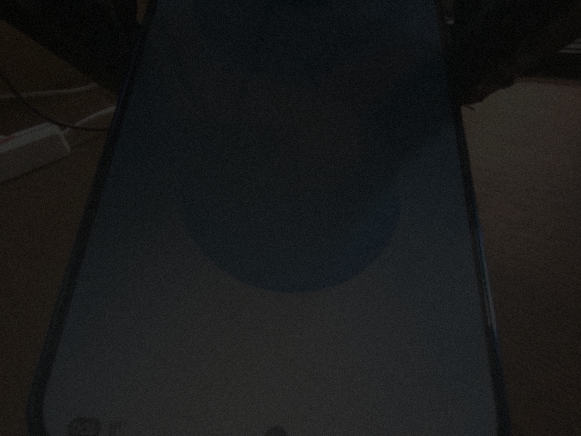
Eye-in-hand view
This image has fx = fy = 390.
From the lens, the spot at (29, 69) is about 663 millimeters away.
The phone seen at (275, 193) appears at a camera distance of 73 millimeters.
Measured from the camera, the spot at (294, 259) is 68 millimeters away.
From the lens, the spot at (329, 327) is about 62 millimeters away.
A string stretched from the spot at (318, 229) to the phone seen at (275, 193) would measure 11 millimeters.
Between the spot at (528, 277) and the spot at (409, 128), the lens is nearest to the spot at (409, 128).
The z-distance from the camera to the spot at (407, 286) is 66 millimeters.
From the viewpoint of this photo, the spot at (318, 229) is 70 millimeters away.
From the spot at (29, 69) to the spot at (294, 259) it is 790 millimeters.
